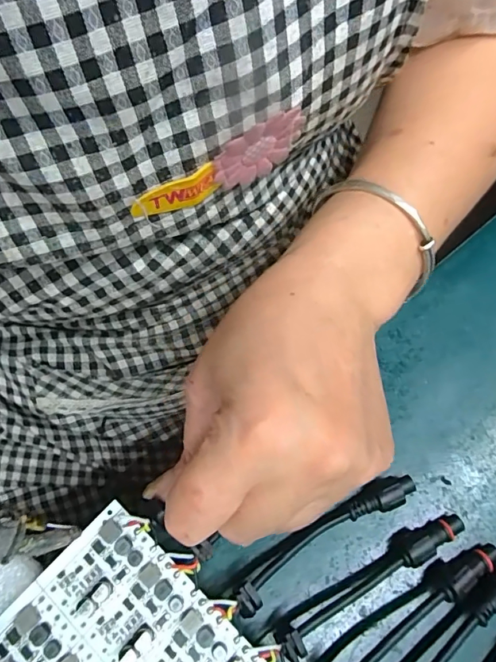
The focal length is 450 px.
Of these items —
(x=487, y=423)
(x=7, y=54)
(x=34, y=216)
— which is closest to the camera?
(x=7, y=54)

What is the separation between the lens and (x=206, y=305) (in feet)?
0.906

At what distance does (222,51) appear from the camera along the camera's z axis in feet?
0.436

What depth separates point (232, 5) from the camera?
0.411 feet

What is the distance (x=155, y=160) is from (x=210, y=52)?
0.128 feet

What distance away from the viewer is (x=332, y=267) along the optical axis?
0.178 metres

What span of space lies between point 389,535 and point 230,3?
0.211m

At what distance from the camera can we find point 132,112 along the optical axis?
0.137 meters

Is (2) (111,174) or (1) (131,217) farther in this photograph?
(1) (131,217)

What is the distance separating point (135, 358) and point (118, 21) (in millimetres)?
188

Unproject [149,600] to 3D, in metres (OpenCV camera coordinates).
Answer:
(-0.039, 0.106, 0.173)

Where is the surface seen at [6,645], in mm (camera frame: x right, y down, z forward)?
(-90, 117, 164)

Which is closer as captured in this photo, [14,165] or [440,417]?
[14,165]

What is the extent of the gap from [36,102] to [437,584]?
230 mm

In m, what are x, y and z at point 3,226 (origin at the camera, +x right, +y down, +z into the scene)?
(-0.088, -0.037, 0.160)

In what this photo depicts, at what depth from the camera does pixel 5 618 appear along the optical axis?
16.8 cm

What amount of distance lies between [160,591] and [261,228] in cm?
17.7

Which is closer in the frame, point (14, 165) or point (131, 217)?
point (14, 165)

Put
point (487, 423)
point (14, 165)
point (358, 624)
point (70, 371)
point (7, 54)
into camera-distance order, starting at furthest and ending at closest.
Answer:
point (70, 371) → point (487, 423) → point (358, 624) → point (14, 165) → point (7, 54)

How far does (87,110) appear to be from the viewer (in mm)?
133

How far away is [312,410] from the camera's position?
0.140 metres

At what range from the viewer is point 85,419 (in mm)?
313
